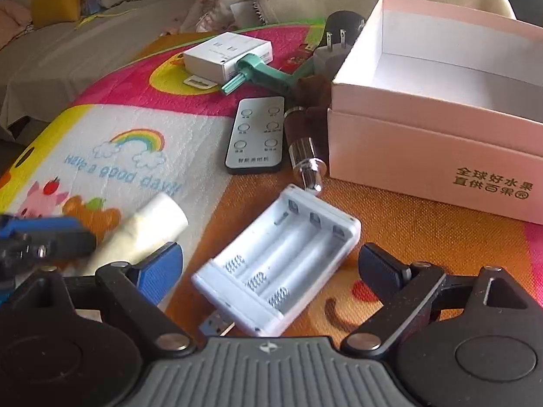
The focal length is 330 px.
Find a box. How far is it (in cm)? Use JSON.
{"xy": [214, 58], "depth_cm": 30.3}
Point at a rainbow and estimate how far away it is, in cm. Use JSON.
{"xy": [154, 140], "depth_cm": 25.6}
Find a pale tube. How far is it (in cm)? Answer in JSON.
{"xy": [158, 222], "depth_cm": 16.6}
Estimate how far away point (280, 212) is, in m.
0.152
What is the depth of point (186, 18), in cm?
66.8
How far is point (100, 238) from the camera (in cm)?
18.8
